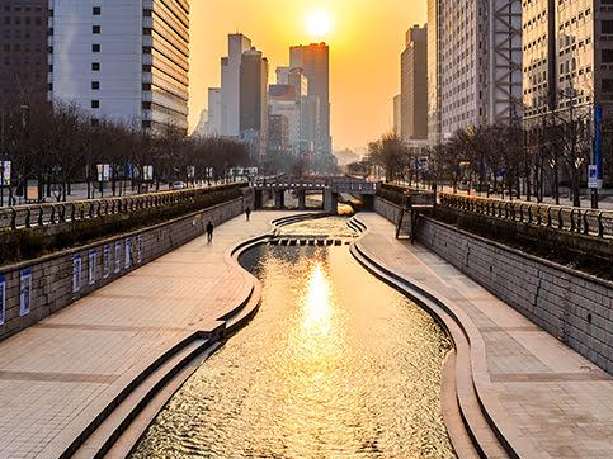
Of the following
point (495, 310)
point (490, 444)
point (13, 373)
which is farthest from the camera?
point (495, 310)

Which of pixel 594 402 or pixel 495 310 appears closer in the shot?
pixel 594 402

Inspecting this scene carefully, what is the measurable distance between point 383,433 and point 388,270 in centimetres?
2352

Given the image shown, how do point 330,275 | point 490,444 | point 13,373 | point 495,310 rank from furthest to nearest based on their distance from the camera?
1. point 330,275
2. point 495,310
3. point 13,373
4. point 490,444

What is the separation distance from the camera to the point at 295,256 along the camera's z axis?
171 feet

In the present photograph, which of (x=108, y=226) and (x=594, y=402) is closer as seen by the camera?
(x=594, y=402)

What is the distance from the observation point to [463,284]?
33807 millimetres

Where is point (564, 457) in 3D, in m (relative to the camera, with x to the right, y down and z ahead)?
(4.20, 3.66, 12.78)

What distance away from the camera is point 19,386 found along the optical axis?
16731mm

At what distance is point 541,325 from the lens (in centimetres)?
2383

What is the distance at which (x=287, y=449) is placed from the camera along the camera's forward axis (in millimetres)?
14977

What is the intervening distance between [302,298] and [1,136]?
32.9 meters

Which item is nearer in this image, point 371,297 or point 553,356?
point 553,356

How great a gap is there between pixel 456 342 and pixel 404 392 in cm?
460

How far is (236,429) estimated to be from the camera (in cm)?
1622

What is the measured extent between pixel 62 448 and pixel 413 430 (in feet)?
22.9

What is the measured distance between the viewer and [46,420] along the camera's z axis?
14.5 meters

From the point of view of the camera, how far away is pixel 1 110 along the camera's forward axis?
2334 inches

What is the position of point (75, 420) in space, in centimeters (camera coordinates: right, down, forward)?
(-425, 346, 1450)

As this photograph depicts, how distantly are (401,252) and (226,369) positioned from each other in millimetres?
29192

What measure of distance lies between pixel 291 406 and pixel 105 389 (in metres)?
4.14

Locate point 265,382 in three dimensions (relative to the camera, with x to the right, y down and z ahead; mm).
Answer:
(-1025, 3822, 19848)

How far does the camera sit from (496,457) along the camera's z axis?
44.5 feet
